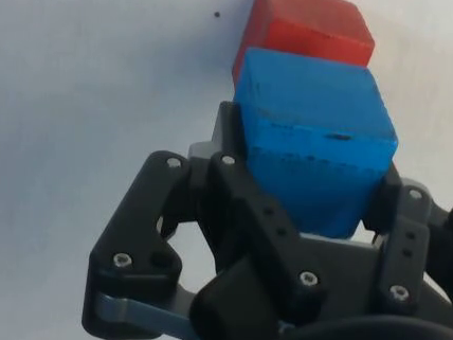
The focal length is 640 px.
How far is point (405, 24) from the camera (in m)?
0.324
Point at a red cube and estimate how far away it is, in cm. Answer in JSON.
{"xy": [300, 20], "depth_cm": 27.0}
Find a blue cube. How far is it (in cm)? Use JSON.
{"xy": [321, 141], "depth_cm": 19.1}
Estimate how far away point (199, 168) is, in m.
0.197
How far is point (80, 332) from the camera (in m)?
0.462
